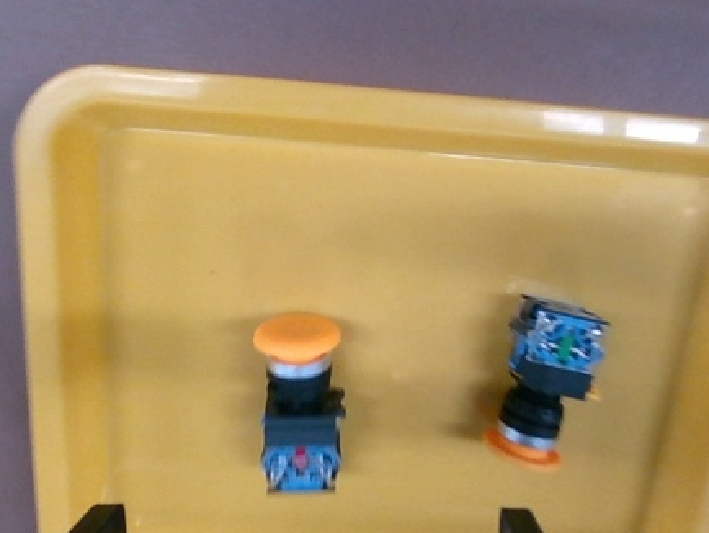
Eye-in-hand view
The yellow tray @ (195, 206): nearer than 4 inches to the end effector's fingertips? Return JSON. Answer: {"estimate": false}
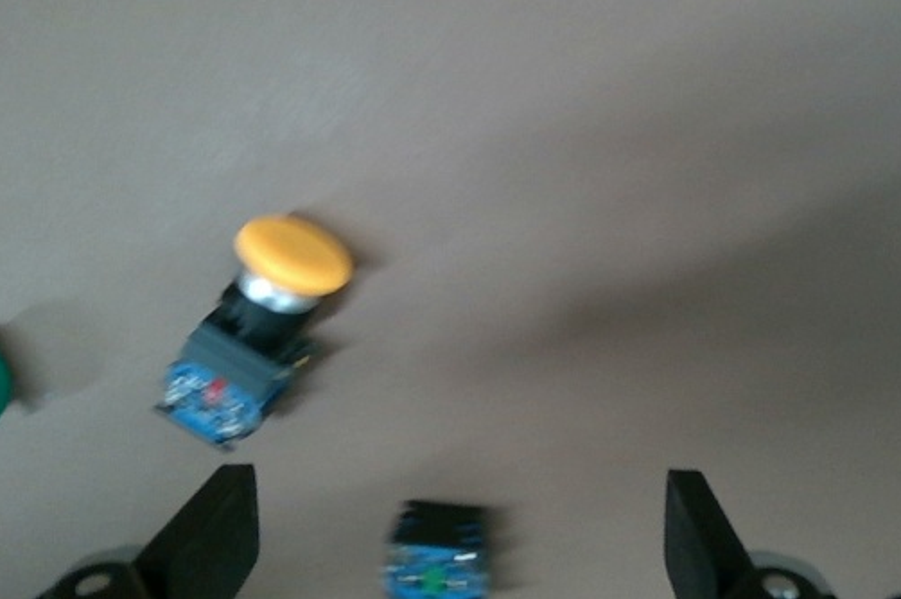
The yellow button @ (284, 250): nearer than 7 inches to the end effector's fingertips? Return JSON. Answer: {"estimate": true}
